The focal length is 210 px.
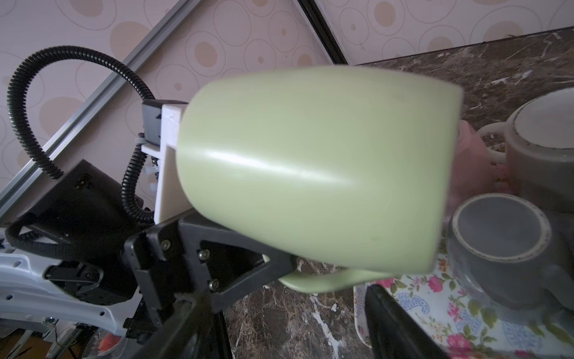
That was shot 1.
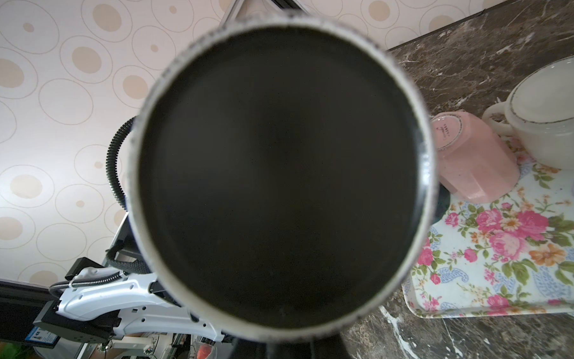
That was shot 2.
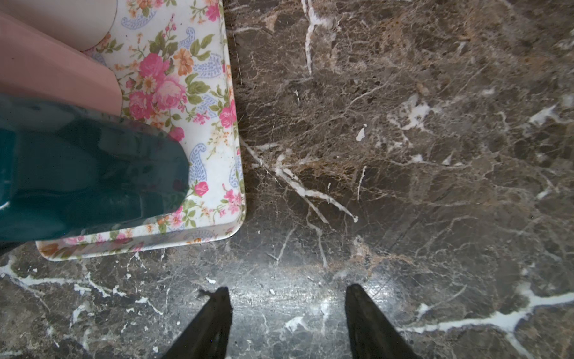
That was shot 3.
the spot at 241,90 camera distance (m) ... 0.199
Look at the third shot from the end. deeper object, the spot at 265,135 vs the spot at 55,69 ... spot at 55,69
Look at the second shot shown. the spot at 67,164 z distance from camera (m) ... 0.571
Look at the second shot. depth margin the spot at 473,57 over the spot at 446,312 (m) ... 0.108
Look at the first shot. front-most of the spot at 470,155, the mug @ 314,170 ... mug @ 314,170
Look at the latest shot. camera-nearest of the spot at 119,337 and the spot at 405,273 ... spot at 405,273
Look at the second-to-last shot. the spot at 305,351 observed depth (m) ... 0.060
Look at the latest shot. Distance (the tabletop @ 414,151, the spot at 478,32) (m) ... 0.104
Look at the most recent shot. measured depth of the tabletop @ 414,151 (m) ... 0.175
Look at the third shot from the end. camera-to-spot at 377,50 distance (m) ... 0.616
